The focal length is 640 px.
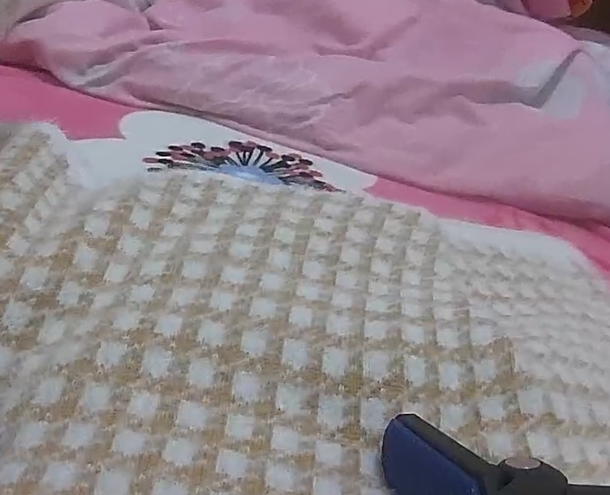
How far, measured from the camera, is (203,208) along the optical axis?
21.9 centimetres

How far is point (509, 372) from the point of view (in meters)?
0.172

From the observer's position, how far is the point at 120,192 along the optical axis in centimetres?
21.6

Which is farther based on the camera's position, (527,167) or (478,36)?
(478,36)

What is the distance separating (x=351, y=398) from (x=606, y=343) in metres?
0.119

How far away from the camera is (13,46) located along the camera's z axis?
0.536 meters

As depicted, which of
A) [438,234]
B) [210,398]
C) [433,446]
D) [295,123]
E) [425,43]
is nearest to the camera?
[433,446]

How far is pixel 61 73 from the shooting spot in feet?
1.693

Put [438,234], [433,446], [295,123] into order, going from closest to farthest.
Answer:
1. [433,446]
2. [438,234]
3. [295,123]

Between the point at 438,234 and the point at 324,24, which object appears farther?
the point at 324,24

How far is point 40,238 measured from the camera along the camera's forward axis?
0.172 metres

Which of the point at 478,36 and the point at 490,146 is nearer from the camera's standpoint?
the point at 490,146

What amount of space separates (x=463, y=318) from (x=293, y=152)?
12.27 inches

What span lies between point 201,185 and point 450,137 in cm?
32.9

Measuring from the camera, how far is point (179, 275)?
186 millimetres

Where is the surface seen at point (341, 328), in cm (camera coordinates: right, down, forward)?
(1.1, 2.2, 18.1)

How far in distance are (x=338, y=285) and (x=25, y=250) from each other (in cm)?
9.3

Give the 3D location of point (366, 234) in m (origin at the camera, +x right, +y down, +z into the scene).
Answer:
(0.022, -0.004, 0.227)

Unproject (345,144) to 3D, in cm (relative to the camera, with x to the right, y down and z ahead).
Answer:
(3.2, -7.9, 49.8)

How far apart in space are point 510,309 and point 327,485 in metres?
0.108

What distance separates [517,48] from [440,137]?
0.172 metres

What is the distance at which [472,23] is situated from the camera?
0.615m

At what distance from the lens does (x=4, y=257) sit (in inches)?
6.30
